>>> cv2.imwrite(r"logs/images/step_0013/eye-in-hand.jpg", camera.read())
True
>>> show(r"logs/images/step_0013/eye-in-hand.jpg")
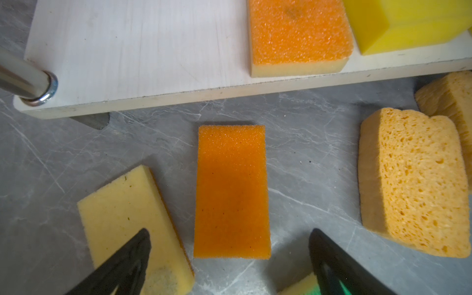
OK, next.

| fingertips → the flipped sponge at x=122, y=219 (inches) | 4.5 |
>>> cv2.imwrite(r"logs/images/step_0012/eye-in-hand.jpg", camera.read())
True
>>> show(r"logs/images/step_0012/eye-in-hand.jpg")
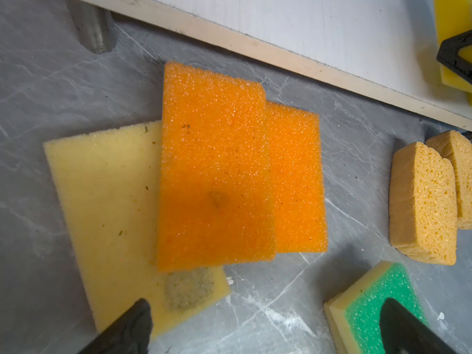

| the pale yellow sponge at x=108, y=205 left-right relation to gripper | left |
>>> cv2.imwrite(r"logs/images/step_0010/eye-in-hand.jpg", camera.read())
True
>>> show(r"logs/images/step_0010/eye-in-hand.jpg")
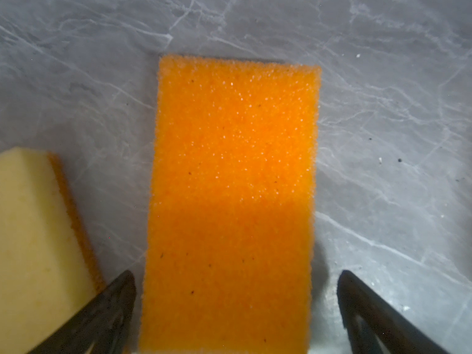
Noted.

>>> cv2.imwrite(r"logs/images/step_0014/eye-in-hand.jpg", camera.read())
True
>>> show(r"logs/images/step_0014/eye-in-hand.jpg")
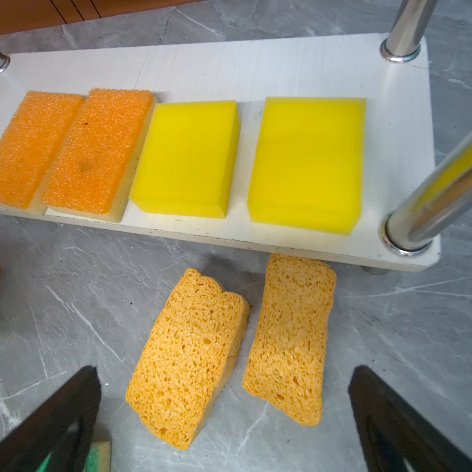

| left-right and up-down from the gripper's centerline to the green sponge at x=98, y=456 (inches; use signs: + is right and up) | -4.0, -6.3 |
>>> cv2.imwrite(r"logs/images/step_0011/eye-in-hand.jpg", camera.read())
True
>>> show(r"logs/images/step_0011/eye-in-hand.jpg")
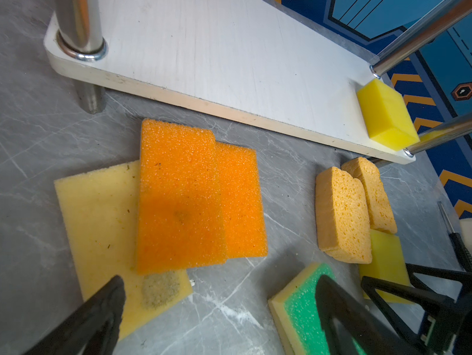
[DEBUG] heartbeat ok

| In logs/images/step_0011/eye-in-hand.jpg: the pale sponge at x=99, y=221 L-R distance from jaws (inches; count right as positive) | -3.5 |
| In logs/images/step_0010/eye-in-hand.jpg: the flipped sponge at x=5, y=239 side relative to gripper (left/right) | left |
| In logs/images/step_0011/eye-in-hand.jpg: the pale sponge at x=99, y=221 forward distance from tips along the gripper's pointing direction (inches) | 2.3 |
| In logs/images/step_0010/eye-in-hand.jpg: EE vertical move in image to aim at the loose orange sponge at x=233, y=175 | up |
